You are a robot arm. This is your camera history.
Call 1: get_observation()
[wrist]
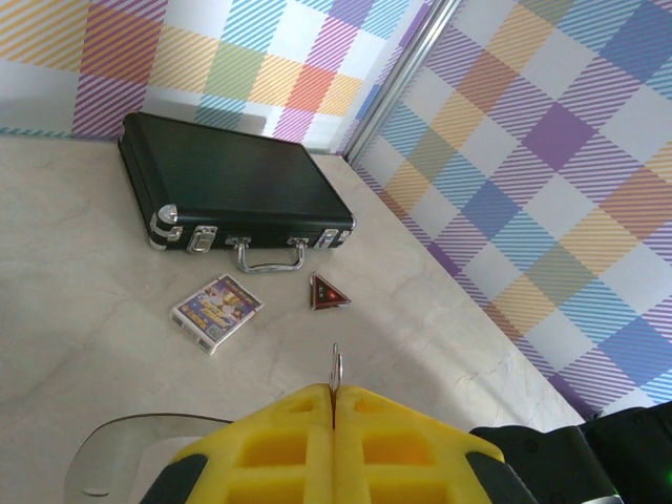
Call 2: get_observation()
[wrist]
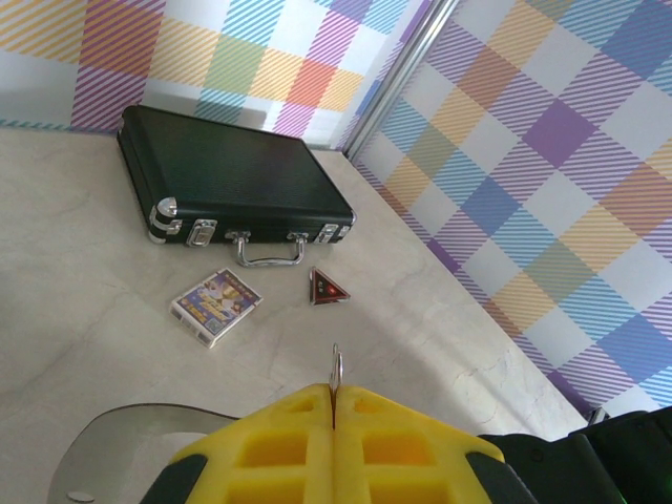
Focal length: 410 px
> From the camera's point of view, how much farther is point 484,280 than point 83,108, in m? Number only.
0.29
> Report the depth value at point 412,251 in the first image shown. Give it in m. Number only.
0.80
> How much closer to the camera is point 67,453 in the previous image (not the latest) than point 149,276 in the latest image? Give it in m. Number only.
0.14
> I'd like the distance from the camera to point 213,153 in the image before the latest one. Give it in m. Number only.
0.56
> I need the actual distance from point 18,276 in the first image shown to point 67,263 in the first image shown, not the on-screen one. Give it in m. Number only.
0.04
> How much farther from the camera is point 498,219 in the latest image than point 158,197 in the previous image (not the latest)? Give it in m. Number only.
0.36
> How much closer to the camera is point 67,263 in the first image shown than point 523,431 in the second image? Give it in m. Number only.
0.16
